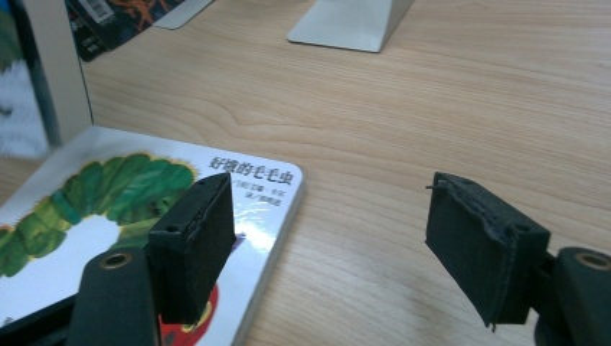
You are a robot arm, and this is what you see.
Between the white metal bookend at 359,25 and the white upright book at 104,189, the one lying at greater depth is the white metal bookend.
